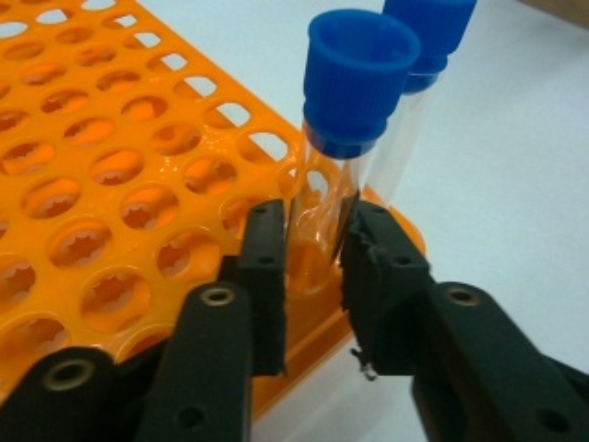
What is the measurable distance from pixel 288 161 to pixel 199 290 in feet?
0.248

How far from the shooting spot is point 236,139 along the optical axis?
145mm

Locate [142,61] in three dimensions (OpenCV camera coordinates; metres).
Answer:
(-0.066, -0.069, 0.170)

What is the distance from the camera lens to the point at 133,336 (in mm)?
93

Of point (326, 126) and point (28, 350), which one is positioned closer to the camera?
point (326, 126)

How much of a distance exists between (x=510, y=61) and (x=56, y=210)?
0.294 metres

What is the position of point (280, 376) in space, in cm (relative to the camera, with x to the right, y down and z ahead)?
(-0.3, 3.5, 8.9)

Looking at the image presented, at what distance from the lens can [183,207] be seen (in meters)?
0.123

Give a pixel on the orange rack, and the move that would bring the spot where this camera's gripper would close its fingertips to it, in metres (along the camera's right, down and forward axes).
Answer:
[72, 185], offset (-0.077, -0.019, 0.014)

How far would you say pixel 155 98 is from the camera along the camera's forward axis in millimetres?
156

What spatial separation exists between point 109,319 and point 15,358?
0.022 meters

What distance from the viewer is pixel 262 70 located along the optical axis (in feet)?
0.834

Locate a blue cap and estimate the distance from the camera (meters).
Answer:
(350,102), 0.056 meters

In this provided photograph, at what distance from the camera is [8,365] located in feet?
0.302

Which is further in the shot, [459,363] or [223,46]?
[223,46]

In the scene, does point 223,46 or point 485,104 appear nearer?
point 485,104

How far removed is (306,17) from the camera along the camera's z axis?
11.82 inches

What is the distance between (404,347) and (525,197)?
16.0 cm

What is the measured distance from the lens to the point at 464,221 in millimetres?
191
